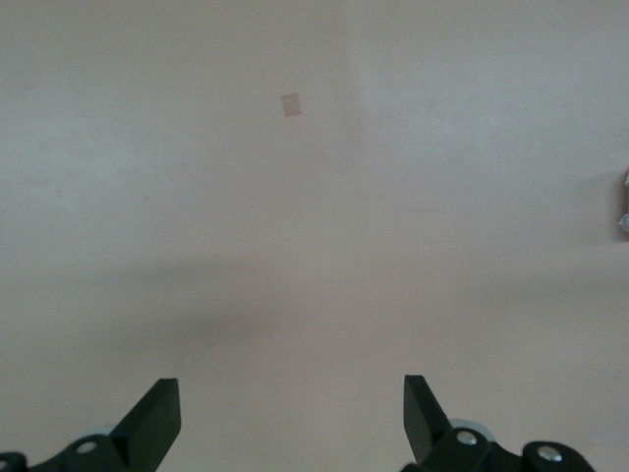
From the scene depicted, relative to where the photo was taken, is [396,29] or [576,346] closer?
[396,29]

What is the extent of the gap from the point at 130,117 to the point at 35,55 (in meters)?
0.148

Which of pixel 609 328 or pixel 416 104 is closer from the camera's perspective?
pixel 416 104

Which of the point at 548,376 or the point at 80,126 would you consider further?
the point at 548,376

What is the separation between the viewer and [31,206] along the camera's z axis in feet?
1.807

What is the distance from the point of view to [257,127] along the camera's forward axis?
535 mm

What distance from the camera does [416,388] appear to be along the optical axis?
0.141 metres

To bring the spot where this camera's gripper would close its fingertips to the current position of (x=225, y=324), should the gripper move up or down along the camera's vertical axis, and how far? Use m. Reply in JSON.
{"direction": "down", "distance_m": 0.065}

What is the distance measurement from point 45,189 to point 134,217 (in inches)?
5.23

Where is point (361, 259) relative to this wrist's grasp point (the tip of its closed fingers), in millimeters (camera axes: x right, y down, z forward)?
(75, -34, 400)

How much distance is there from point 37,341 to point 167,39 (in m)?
0.491

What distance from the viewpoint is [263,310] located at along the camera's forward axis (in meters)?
0.575

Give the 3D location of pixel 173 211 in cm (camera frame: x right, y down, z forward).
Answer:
(-21.0, -4.1, 55.3)

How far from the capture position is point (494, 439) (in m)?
0.608

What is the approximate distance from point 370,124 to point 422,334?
32.3cm

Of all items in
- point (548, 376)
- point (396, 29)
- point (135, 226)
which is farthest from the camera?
point (548, 376)

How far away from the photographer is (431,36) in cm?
51.7

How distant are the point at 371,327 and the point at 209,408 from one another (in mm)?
285

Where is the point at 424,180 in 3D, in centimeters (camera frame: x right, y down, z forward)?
(15.3, -8.6, 54.8)

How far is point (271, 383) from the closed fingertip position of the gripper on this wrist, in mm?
462

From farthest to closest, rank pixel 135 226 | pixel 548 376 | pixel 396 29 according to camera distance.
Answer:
pixel 548 376, pixel 135 226, pixel 396 29

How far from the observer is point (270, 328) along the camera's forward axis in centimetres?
58.0

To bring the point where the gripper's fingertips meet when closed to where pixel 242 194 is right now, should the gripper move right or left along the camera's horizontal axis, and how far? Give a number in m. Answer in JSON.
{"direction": "left", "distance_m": 0.098}

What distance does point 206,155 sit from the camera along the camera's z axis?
0.541m

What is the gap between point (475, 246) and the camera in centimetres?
56.2

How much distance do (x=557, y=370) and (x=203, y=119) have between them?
0.656m

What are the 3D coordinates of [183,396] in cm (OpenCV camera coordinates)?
(-21.1, 24.6, 59.6)
